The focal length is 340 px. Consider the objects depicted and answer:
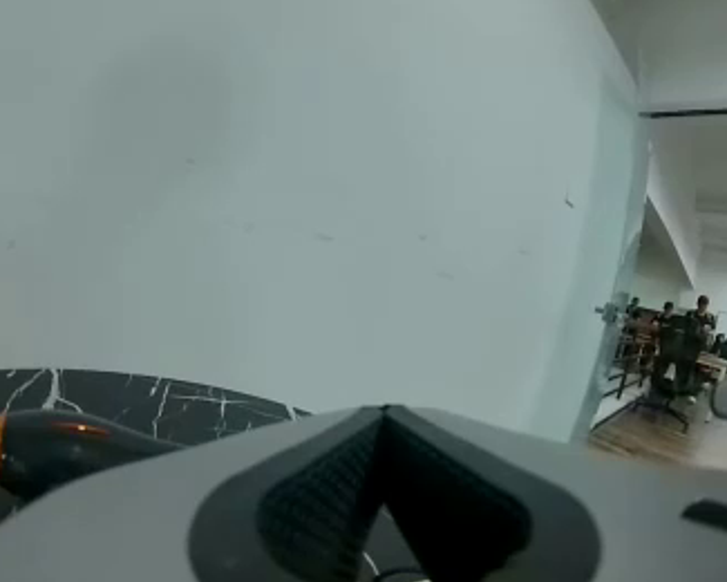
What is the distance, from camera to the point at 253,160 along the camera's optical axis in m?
0.518

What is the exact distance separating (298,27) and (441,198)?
0.482 metres

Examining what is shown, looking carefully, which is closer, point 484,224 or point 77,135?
point 77,135

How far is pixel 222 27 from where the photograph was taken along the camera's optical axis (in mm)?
428

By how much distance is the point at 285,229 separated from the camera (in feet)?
1.895

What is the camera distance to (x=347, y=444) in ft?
0.298

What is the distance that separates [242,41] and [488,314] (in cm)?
91.4

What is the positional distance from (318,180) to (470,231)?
451mm

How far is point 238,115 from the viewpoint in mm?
484

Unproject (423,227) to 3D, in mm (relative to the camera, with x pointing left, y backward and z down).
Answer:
(-139, -757, -145)

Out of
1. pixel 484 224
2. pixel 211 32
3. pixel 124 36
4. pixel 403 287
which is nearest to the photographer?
pixel 124 36

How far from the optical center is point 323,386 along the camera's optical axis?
69.7 cm

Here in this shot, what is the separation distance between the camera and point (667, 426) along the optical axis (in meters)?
2.557

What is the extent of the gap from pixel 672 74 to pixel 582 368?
1.848 m

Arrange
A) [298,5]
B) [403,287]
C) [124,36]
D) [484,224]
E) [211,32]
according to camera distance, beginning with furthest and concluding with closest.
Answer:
[484,224]
[403,287]
[298,5]
[211,32]
[124,36]

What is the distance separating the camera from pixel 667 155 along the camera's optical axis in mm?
2098

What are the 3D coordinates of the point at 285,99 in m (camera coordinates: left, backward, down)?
(0.138, -0.518, -0.326)

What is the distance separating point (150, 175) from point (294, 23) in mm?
364

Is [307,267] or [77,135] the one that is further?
[307,267]

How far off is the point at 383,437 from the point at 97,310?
51.4 centimetres

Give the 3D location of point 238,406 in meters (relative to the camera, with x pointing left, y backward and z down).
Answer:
(0.178, -0.466, 0.167)

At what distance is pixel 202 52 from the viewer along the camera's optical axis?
0.425m

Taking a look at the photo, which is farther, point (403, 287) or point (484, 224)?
point (484, 224)
